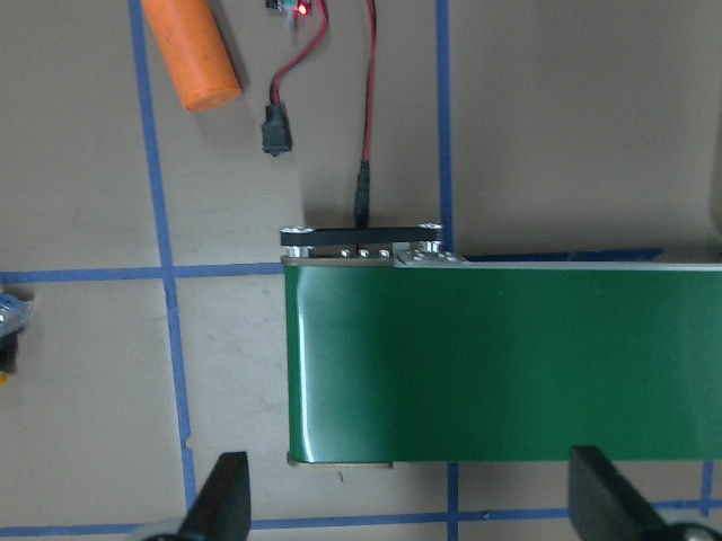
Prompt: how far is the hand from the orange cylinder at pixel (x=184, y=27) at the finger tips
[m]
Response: The straight-line distance between the gripper tips and the orange cylinder at pixel (x=184, y=27) is 0.34 m.

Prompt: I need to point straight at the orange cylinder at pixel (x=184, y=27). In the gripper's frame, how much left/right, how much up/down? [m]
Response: The sideways and vertical offset from the gripper's axis to the orange cylinder at pixel (x=184, y=27) is 0.14 m to the left and 0.21 m up.

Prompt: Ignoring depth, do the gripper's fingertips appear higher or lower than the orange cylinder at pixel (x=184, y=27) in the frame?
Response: In the frame, the gripper's fingertips appear lower than the orange cylinder at pixel (x=184, y=27).

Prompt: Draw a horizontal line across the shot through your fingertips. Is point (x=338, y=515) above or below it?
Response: Point (x=338, y=515) appears below the fingertips in the shot.

